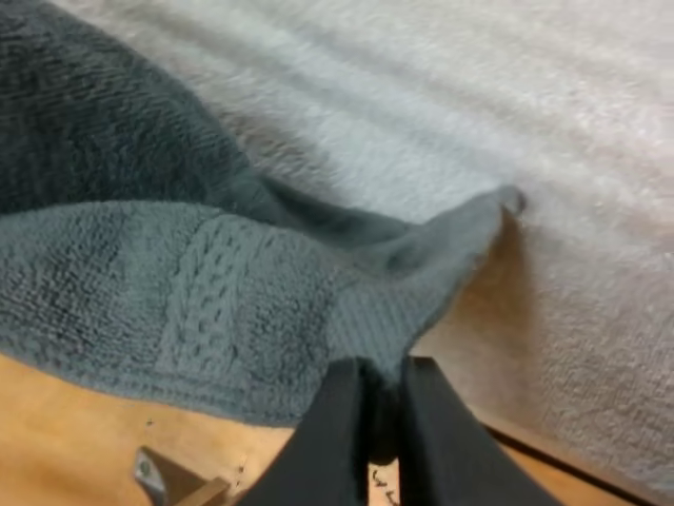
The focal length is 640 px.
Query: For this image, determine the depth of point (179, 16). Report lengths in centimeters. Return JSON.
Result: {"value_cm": 43.2}
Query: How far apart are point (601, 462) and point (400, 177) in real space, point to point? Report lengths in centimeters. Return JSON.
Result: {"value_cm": 19.6}
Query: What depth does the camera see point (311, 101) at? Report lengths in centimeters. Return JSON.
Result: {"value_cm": 40.5}
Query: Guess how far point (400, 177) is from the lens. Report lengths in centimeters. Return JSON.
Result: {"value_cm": 38.8}
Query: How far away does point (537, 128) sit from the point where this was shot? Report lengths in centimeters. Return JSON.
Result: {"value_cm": 37.0}
